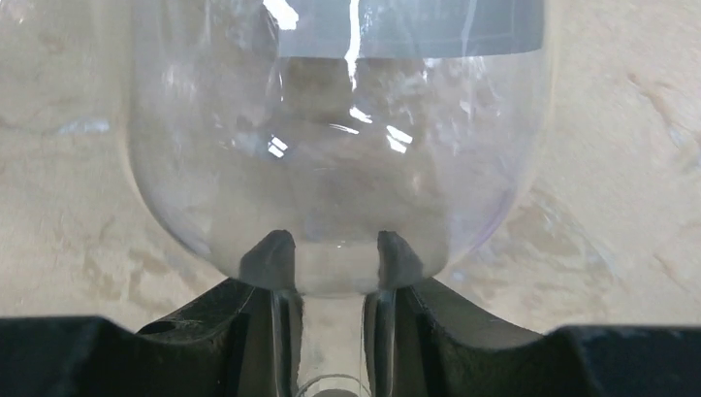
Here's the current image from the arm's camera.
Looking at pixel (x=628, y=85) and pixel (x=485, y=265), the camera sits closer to pixel (x=628, y=85).
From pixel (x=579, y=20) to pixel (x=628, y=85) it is 0.036 meters.
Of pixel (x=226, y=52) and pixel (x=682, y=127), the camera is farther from pixel (x=682, y=127).
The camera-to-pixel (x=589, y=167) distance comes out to 0.188 meters.
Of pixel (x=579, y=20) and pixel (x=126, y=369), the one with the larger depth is pixel (x=579, y=20).
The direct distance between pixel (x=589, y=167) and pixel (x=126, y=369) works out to 0.197 meters.
